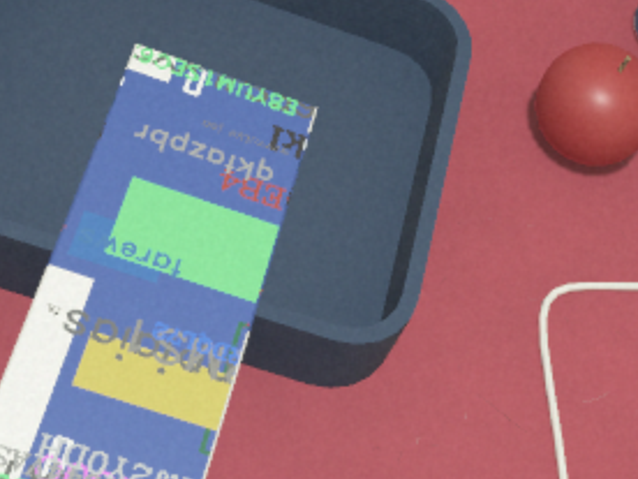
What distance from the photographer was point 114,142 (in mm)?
449

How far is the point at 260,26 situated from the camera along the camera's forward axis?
2.469 feet

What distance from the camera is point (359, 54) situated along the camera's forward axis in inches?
29.89

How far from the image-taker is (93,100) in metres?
0.705

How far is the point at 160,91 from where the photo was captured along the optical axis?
46.3 centimetres

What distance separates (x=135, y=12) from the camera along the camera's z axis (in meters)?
0.738

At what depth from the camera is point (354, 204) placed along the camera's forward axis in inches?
27.99

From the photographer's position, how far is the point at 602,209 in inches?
29.53
